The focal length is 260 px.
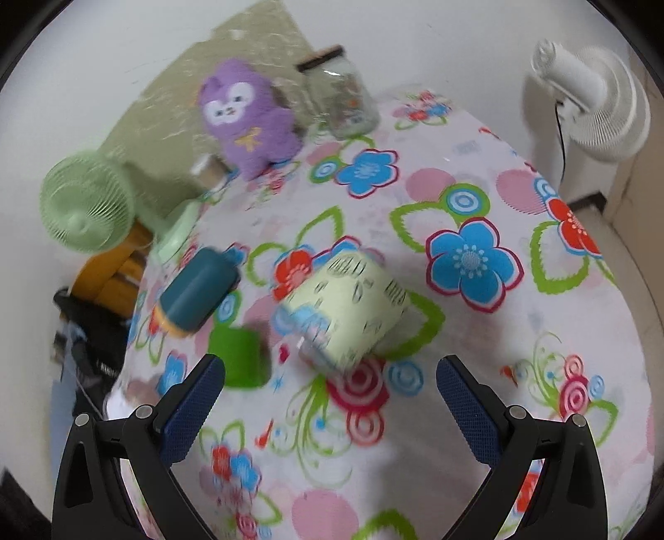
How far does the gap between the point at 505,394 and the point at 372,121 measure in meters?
0.37

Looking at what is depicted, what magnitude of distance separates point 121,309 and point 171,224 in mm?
640

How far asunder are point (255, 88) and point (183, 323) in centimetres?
36.4

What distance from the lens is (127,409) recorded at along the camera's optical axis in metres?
0.21

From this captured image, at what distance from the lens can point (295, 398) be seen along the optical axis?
0.638 ft

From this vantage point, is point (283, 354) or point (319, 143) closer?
point (283, 354)

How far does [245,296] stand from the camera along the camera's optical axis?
0.28m

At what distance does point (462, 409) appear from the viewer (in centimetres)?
8.1

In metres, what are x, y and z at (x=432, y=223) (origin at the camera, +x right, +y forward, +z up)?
(0.092, 0.213, 0.055)

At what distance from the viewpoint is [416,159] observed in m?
0.26

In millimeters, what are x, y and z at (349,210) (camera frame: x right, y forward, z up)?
(21, 266, 79)

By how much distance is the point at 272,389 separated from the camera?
0.682 ft

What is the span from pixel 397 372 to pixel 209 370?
0.419ft

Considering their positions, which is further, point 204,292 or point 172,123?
point 172,123

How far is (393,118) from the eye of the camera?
32.4 centimetres

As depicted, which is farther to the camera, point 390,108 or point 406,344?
point 390,108

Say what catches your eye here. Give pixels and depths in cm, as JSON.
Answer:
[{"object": "flowered desk", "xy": [477, 324], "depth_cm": 15.8}, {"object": "green cup", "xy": [239, 359], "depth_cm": 19.1}, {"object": "pale patterned cup", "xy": [353, 303], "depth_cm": 14.5}, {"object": "teal tumbler", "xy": [195, 291], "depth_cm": 26.2}]

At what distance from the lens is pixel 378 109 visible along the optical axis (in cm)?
35.6
